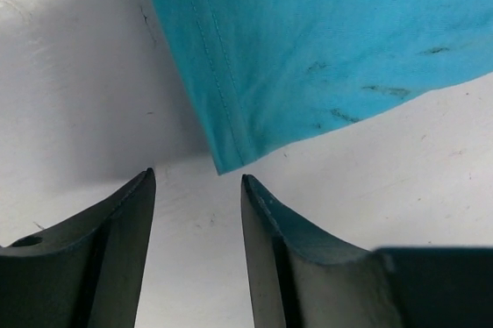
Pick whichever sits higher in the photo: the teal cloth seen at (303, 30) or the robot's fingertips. The teal cloth seen at (303, 30) is higher in the photo.
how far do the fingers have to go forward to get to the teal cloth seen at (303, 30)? 30 mm in the pointing direction.
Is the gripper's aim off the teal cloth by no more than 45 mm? no
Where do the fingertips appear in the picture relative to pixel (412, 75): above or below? The fingertips appear below pixel (412, 75) in the picture.
